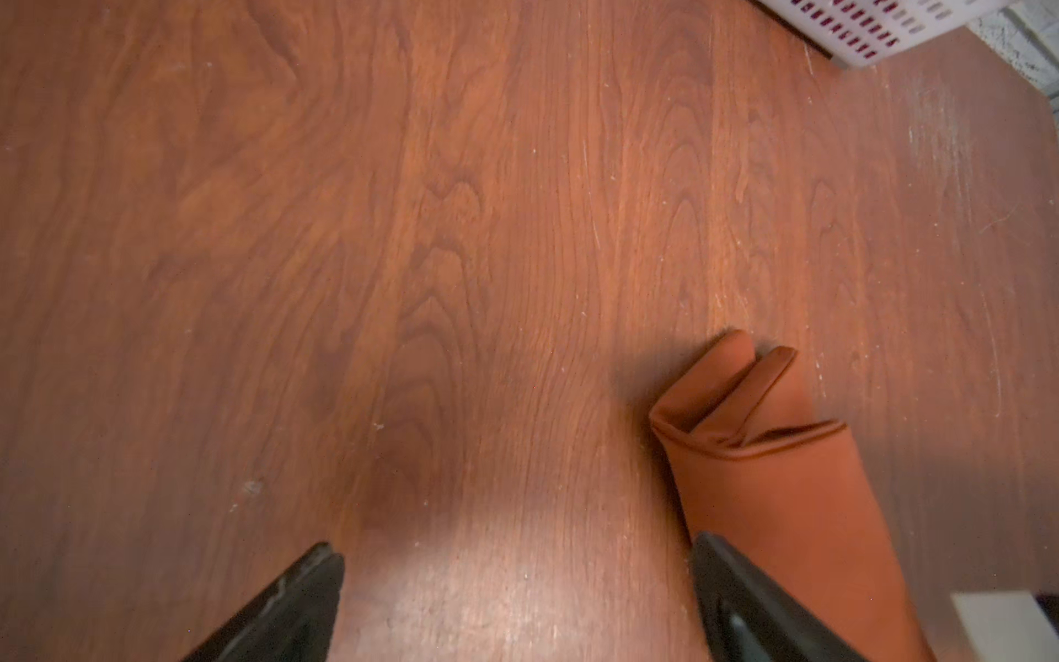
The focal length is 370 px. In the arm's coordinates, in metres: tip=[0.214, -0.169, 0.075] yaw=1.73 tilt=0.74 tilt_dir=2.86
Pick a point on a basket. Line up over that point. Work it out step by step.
Basket: pixel (870, 28)
Going straight down, the gripper lands at: (465, 497)
Offset right in the image: about 0.288 m
Offset up in the image: about 0.296 m
Image right, in the arm's axes = (cos(yaw), sin(yaw)) = (cos(1.73), sin(1.73)) = (-0.159, 0.987)
Image up, in the arm's axes = (-sin(yaw), cos(yaw)) = (-0.987, -0.159)
Move = offset right * image right + offset up * image up = 0.288 * (-0.159, 0.987) + 0.296 * (-0.987, -0.159) = (-0.338, 0.237) m
Goal = tip + move = (0.214, -0.169) + (-0.338, 0.237) = (-0.124, 0.068) m
Distance to move = sqrt((-0.338)^2 + 0.237^2) = 0.413 m
Lined up already (within 0.02 m)? 0.413 >= 0.02, so no
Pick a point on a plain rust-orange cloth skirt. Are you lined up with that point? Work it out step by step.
Plain rust-orange cloth skirt: pixel (774, 487)
Going straight down, the gripper lands at: (465, 497)
Offset right in the image: about 0.121 m
Offset up in the image: about 0.004 m
Image right, in the arm's axes = (cos(yaw), sin(yaw)) = (cos(1.73), sin(1.73)) = (-0.159, 0.987)
Image up, in the arm's axes = (-sin(yaw), cos(yaw)) = (-0.987, -0.159)
Move = offset right * image right + offset up * image up = 0.121 * (-0.159, 0.987) + 0.004 * (-0.987, -0.159) = (-0.023, 0.119) m
Goal = tip + move = (0.214, -0.169) + (-0.023, 0.119) = (0.191, -0.050) m
Distance to move = sqrt((-0.023)^2 + 0.119^2) = 0.121 m
Lined up (within 0.02 m)? 0.121 >= 0.02, so no
